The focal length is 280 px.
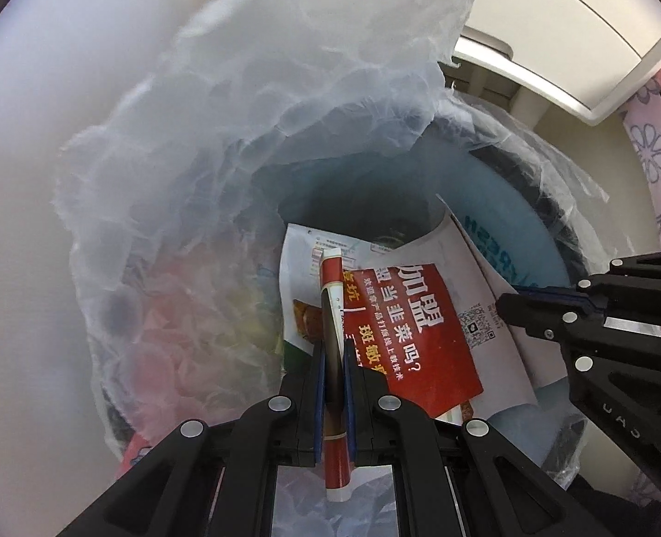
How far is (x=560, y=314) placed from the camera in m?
0.105

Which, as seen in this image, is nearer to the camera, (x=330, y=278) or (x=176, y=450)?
(x=176, y=450)

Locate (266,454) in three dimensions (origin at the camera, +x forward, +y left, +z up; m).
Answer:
(0.053, 0.014, -0.042)

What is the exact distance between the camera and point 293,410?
0.069 metres

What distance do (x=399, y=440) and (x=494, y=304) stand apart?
13.1 cm

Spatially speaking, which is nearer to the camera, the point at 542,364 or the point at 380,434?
the point at 380,434

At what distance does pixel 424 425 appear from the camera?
62 millimetres

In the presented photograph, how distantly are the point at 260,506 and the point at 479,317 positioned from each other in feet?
0.513

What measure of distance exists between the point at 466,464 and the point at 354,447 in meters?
0.030

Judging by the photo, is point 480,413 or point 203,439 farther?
point 480,413

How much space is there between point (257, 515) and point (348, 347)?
7.4cm

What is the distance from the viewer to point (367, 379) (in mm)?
87

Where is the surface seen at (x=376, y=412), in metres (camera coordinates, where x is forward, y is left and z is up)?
(0.070, -0.012, -0.039)

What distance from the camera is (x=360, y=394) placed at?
0.263 ft

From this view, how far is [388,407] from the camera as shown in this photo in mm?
70

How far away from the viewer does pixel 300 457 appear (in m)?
0.060

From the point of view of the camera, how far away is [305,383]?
85mm
